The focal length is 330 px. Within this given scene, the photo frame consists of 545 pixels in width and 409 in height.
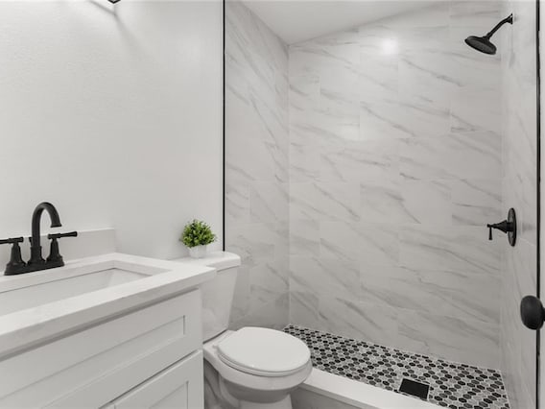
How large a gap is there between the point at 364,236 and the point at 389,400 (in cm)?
113

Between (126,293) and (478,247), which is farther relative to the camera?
(478,247)

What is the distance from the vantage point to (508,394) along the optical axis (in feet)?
5.71

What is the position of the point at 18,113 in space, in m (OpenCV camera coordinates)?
(-0.87, -0.31, 1.15)

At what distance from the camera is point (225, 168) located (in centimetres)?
210

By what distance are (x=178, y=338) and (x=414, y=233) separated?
5.78ft

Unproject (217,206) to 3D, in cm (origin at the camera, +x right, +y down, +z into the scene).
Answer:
(-34, 1, 203)

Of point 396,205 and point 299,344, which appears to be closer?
point 299,344

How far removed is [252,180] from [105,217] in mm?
1090

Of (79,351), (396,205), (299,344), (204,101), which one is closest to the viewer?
(79,351)

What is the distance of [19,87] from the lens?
1146 mm

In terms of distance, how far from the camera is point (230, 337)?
5.06 ft

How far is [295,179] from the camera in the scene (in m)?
2.70

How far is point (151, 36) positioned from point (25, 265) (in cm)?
116

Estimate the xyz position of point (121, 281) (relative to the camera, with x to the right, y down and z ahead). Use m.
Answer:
(-0.57, 0.29, 1.27)

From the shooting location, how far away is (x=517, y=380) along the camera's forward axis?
1.42m

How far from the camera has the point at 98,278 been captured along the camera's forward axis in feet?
4.12

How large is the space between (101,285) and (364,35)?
7.60ft

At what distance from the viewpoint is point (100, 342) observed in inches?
31.5

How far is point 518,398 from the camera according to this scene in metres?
1.41

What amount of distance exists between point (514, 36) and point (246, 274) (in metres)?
1.90

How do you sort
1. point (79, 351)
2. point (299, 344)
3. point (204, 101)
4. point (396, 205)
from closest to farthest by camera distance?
point (79, 351) < point (299, 344) < point (204, 101) < point (396, 205)
